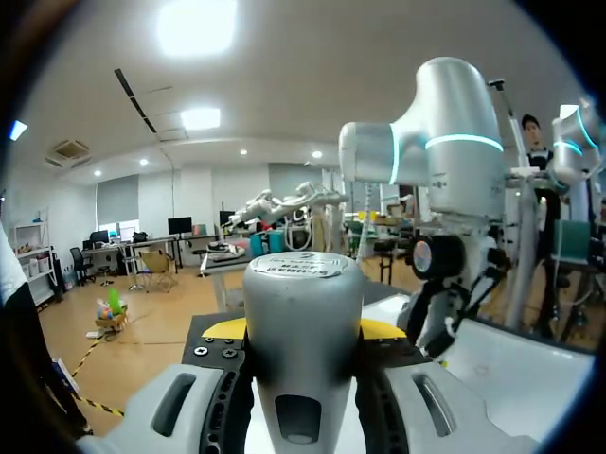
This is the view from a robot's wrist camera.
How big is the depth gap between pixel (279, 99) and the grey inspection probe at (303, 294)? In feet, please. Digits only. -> 7.3
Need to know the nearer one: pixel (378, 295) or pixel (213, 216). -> pixel (378, 295)
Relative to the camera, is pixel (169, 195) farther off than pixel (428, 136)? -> Yes
